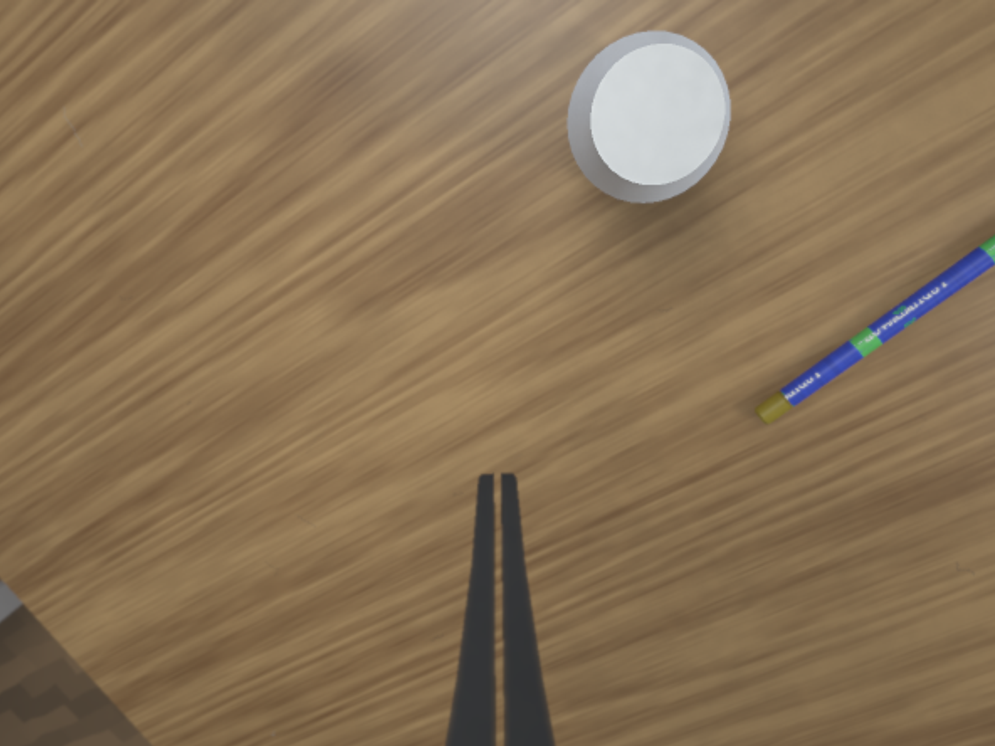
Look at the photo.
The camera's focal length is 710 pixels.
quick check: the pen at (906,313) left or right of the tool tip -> Right, I think.
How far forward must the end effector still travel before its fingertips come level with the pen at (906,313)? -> 15.9 centimeters ahead.
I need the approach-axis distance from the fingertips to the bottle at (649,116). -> Approximately 10.0 centimeters.
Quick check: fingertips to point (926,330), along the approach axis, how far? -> 16.3 centimeters more.
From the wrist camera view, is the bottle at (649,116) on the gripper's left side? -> nope
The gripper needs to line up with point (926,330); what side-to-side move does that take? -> From here, 16.2 centimeters right.
